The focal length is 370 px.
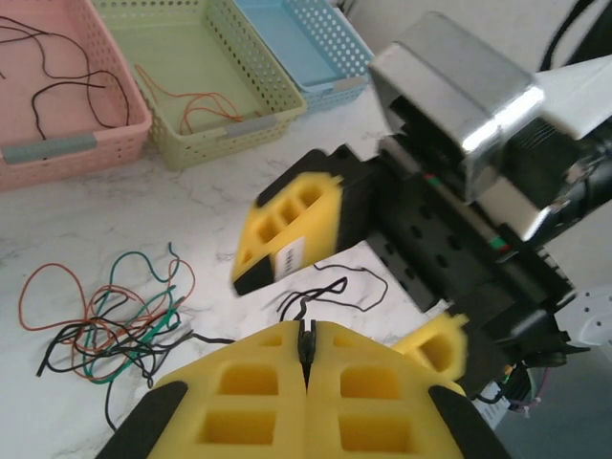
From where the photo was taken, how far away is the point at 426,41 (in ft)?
0.331

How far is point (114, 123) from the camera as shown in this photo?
48.6 cm

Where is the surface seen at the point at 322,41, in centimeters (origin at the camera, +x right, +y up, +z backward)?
(3.6, 36.9, -73.2)

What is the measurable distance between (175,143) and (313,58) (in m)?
0.415

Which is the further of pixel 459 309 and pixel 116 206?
pixel 116 206

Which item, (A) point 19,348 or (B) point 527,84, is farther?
(A) point 19,348

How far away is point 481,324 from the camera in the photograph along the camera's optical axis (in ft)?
0.405

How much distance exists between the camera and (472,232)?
140mm

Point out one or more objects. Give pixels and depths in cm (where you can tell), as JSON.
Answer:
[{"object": "green basket", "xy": [206, 134], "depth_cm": 44.3}, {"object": "black cable", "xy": [330, 288]}]

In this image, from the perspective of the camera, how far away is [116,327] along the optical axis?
38.7 centimetres

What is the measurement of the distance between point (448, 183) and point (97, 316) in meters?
0.374

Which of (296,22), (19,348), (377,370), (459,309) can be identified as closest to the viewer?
(377,370)

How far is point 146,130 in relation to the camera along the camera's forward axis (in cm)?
41.5

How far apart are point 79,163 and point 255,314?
10.50 inches

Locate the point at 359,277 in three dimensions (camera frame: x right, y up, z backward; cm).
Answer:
(8.0, -7.1, -54.5)

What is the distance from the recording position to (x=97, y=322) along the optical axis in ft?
1.248

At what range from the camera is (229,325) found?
43.8 centimetres

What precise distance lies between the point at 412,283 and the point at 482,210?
0.049m
